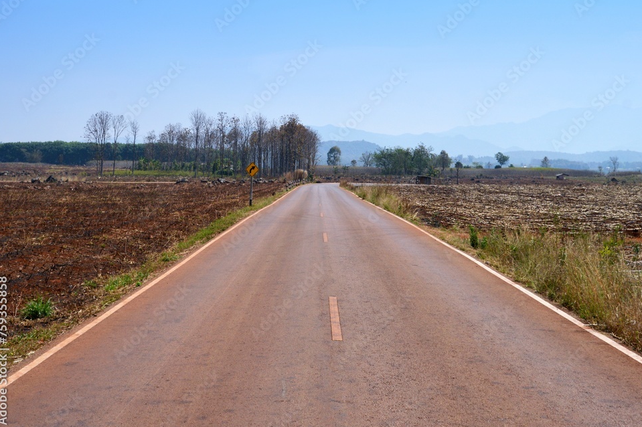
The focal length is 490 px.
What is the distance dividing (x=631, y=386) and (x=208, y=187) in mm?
61504

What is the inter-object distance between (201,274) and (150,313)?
3.17 meters

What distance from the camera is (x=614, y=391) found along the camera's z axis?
16.9ft

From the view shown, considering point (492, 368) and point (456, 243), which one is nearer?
point (492, 368)

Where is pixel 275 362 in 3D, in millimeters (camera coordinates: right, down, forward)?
(-536, 1754, 5790)

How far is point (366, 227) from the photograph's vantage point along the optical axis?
21.3 m

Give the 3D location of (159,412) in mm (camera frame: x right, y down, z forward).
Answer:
(-1485, 1834, 4530)

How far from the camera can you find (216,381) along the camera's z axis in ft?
17.1

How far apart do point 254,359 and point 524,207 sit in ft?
114

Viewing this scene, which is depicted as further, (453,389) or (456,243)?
(456,243)

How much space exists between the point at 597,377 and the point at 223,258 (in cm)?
950

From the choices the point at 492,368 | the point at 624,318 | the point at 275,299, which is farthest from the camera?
the point at 275,299

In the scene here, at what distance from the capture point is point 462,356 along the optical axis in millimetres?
6094

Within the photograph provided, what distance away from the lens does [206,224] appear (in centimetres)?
2240

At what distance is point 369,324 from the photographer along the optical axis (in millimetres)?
7396

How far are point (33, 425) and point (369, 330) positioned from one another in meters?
4.28

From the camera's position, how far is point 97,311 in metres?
8.13

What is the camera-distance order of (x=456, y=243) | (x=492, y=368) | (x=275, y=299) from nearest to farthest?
(x=492, y=368) → (x=275, y=299) → (x=456, y=243)

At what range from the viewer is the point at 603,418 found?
455cm

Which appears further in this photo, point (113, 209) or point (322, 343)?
point (113, 209)

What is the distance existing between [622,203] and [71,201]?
42.2 m

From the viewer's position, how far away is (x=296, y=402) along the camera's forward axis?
4766 millimetres

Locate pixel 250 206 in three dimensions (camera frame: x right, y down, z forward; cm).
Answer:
(-452, -45, 3129)
